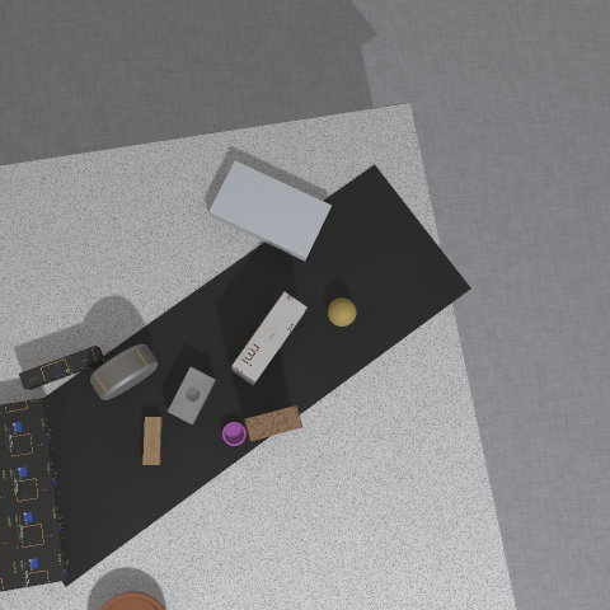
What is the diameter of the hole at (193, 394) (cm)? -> 1.8 cm
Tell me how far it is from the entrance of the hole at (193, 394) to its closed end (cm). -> 0.9 cm
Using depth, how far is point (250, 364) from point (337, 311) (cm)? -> 14.5 cm
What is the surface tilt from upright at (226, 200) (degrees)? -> 90°
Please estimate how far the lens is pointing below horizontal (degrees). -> 79°
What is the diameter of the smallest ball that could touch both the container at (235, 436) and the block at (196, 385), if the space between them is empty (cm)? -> 3.8 cm
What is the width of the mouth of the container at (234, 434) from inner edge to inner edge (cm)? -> 2.6 cm
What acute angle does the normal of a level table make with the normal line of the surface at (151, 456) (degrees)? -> 1°
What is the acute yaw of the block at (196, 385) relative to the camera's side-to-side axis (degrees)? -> 64°
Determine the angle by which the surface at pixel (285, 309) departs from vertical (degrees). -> 90°
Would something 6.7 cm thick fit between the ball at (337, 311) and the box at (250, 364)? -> no
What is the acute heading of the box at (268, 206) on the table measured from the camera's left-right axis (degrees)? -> 25°
